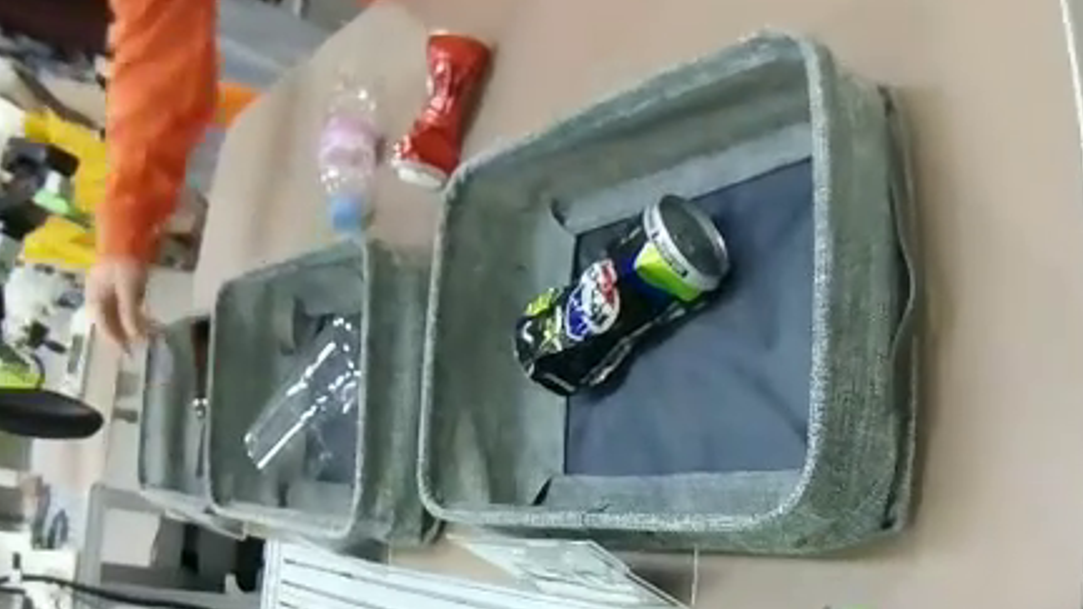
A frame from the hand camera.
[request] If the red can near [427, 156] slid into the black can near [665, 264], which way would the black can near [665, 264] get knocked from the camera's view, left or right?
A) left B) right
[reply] B
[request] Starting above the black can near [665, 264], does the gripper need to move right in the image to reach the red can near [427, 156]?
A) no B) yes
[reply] A
